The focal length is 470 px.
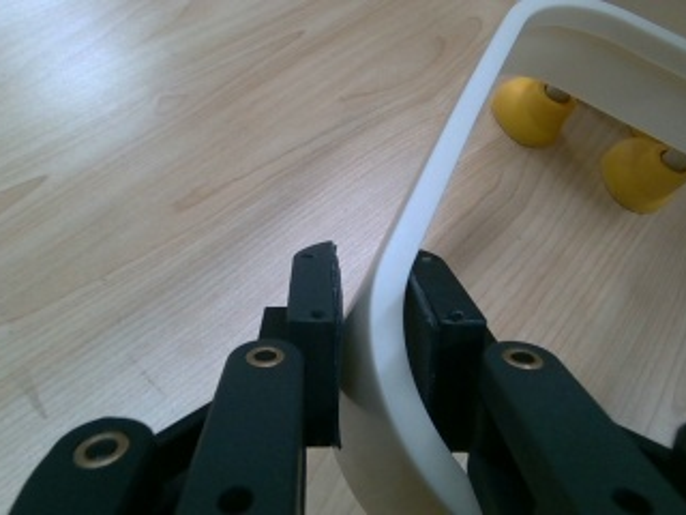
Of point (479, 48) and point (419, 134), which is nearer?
point (419, 134)

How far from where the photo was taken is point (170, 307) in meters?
0.194

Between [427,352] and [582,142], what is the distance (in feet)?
0.856

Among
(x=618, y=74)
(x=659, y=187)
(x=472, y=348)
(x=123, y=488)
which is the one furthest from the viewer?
(x=659, y=187)

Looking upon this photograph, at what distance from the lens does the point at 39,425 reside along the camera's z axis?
0.164 metres

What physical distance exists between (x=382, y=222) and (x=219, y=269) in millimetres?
83

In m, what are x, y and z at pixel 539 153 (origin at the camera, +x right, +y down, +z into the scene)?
(0.115, -0.061, 0.277)

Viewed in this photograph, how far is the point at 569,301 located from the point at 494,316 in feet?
0.139

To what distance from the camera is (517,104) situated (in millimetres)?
271

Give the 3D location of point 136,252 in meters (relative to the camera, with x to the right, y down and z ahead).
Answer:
(-0.092, -0.002, 0.203)

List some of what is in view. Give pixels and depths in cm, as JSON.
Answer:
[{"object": "white bar", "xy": [382, 355], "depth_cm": 7.9}]

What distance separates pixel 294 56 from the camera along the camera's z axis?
281 millimetres

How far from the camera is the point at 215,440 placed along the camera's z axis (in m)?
0.055

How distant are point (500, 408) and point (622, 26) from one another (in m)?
0.152

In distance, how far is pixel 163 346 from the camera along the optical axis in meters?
0.186

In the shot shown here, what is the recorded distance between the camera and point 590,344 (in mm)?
221

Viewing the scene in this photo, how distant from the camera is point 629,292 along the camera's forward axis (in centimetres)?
24.0

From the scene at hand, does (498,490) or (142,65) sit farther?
(142,65)
